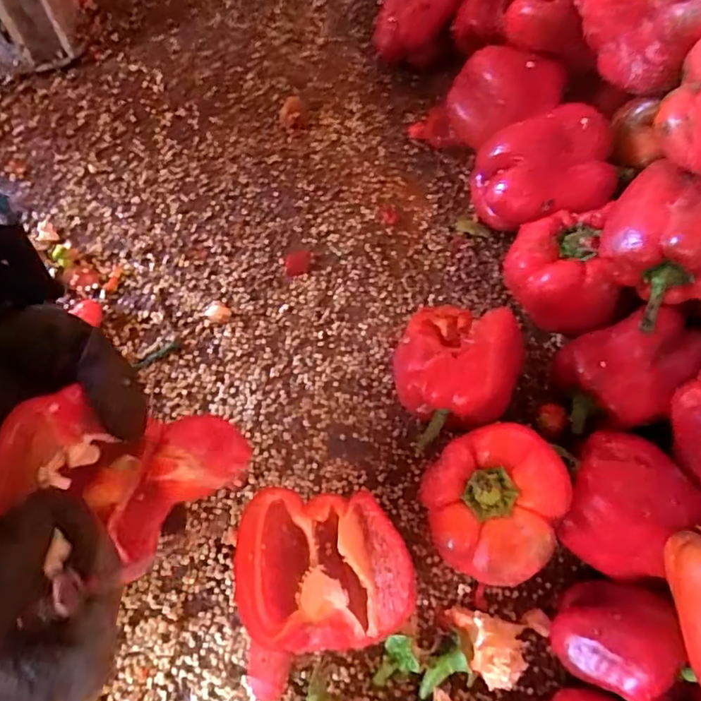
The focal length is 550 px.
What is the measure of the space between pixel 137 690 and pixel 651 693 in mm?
321

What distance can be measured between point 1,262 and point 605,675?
1.408 feet

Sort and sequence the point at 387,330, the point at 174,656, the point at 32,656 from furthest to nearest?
the point at 387,330 > the point at 174,656 > the point at 32,656

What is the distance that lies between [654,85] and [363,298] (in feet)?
0.904

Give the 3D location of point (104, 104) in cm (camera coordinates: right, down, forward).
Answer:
(-24.4, -24.3, 54.4)

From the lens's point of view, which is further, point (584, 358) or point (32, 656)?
point (584, 358)

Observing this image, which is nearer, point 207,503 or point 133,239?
point 207,503

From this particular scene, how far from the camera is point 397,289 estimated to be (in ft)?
1.598

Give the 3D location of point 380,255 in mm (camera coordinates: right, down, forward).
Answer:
(27, -86, 500)

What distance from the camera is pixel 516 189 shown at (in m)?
0.468

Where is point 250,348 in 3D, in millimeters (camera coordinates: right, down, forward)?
(-83, -2, 458)

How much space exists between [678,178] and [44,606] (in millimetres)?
434

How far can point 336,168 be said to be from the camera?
53.4cm

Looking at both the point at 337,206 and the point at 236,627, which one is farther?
the point at 337,206

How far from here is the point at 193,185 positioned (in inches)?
20.15

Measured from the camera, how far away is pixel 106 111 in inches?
21.25

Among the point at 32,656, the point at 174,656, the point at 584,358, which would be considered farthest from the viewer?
the point at 584,358

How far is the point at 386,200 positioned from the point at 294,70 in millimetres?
189

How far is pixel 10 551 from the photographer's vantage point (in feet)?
0.755

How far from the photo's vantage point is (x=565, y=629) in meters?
0.354

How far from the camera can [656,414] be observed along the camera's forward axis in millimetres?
393

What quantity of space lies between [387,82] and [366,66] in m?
0.030

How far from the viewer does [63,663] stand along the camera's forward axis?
0.726 feet
